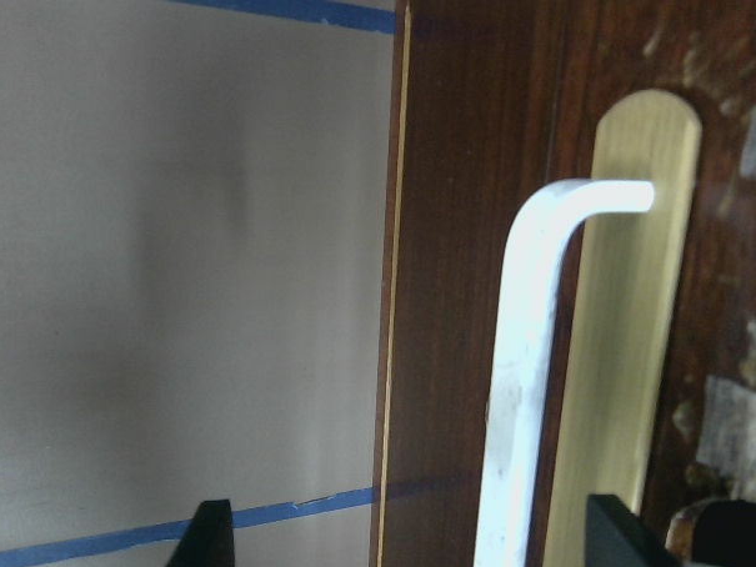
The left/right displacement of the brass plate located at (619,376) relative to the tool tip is 0.058 metres to the right.
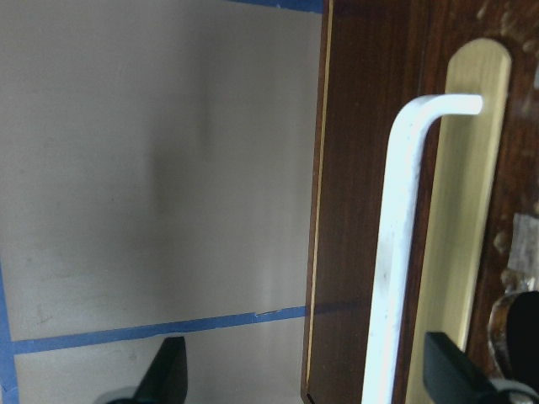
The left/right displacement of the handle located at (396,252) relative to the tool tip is 0.038 metres to the right.
